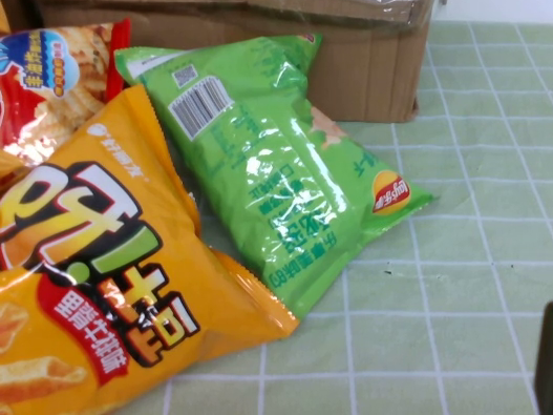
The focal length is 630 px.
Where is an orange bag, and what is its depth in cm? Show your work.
Pixel: (84, 258)
Edge pixels: (22, 179), (159, 382)
Size in pixels = sqrt((159 - 22)**2 + (382 - 179)**2) = 245 px
True size ~ 12.1 cm
Depth = focal length * true size / size in pixels = 630 * 12.1 / 245 = 31.1 cm
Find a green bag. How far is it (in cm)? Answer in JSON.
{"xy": [274, 163], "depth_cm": 36.7}
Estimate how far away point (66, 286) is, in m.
0.283
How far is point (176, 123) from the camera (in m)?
0.389
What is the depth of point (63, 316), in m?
0.280
